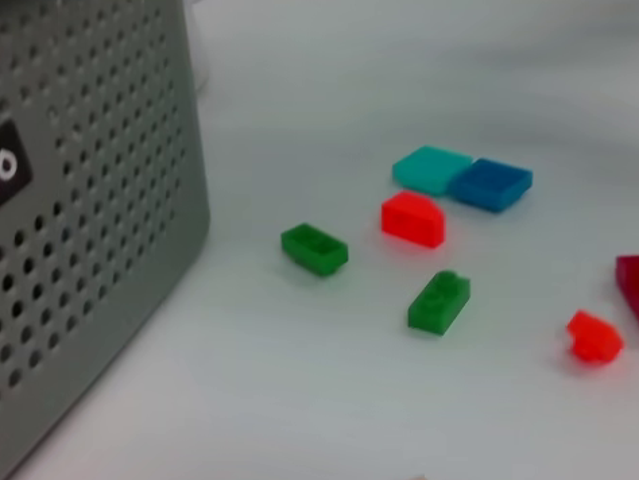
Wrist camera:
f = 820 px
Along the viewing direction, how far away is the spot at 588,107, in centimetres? 52.5 centimetres
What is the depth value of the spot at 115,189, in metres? 0.308 metres
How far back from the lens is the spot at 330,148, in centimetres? 49.9 centimetres
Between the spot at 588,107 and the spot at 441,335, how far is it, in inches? 10.3 inches
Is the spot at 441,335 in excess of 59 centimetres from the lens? no
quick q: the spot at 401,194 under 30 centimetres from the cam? no
